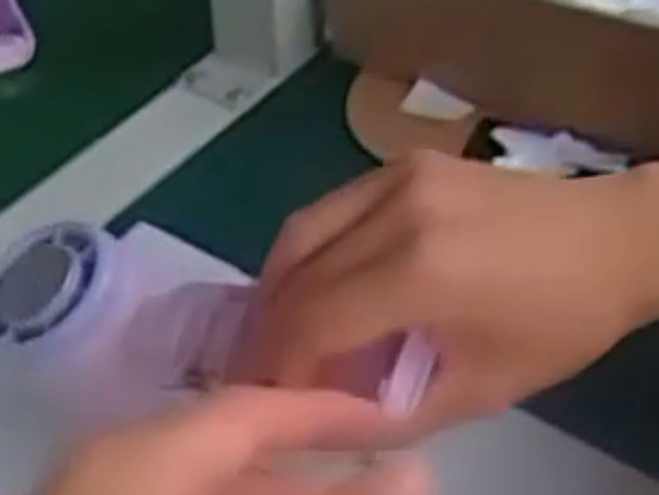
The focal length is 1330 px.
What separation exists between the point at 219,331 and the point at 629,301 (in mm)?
136

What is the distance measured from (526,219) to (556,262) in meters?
0.016

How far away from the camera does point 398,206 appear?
397 mm

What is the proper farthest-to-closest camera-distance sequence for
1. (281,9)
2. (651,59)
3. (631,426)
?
(281,9)
(651,59)
(631,426)

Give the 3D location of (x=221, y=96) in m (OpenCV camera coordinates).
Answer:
(-0.052, -0.074, 0.651)

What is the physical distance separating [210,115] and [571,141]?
0.174 m

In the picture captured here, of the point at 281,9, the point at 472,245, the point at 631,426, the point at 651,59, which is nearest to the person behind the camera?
the point at 472,245

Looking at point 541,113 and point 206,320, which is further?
point 541,113

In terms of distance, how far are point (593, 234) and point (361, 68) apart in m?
0.264

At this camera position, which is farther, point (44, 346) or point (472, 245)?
point (44, 346)

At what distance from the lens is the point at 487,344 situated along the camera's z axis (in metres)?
0.398

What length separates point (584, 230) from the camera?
40.9cm

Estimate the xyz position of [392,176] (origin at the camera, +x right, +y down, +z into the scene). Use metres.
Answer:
(0.019, -0.022, 0.409)

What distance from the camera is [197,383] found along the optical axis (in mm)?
432

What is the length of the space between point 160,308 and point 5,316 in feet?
0.170

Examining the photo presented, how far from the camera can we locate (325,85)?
661 millimetres

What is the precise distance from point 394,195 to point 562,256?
55 millimetres

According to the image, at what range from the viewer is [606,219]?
1.358ft

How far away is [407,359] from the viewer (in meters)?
0.393

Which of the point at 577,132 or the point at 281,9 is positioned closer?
the point at 577,132

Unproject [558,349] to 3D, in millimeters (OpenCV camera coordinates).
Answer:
(71, 31, 407)

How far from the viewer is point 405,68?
0.642 meters

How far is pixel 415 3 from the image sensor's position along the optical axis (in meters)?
0.600
